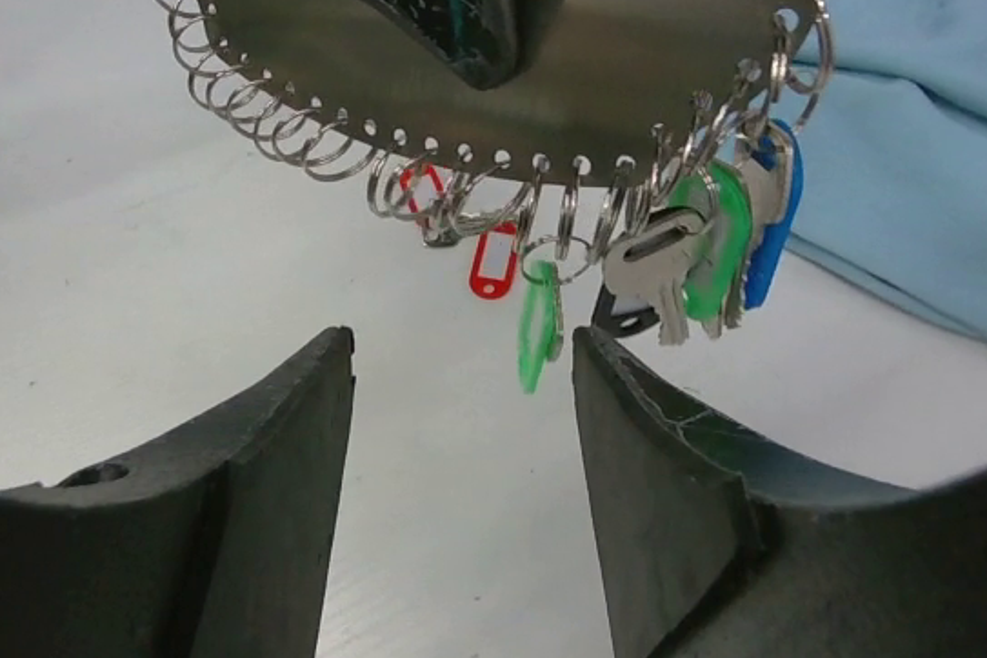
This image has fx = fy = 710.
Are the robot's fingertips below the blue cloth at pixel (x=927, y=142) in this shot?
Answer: yes
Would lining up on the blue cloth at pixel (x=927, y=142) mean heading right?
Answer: yes
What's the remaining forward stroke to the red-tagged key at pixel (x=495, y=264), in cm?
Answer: ~15.2 cm
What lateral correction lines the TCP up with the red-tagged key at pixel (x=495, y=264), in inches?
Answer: 0.6 in right
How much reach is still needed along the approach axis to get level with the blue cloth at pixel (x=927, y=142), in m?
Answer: ~0.193 m
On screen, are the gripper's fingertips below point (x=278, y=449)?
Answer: no
